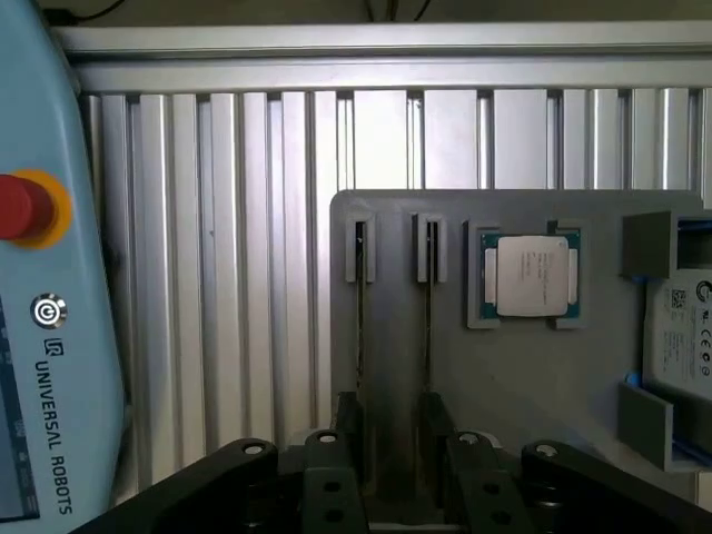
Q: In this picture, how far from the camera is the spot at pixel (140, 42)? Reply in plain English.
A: The spot at pixel (140, 42) lies at roughly 244 mm from the camera.
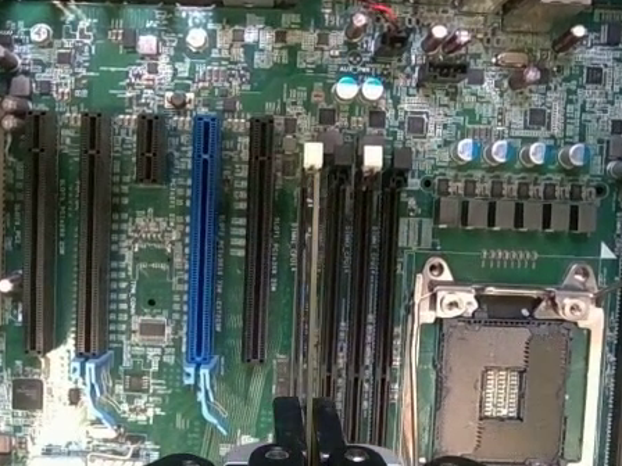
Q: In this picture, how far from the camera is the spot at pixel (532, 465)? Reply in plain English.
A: The spot at pixel (532, 465) lies at roughly 215 mm from the camera.
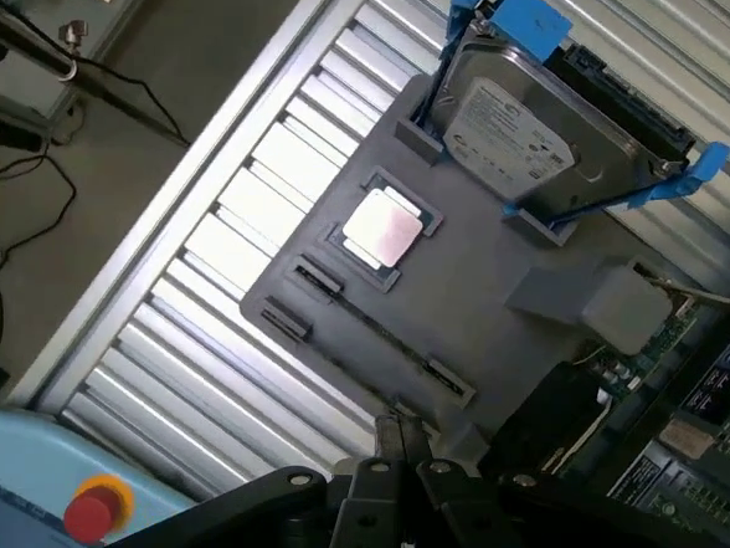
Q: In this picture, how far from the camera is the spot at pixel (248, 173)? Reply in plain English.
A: The spot at pixel (248, 173) lies at roughly 343 mm from the camera.
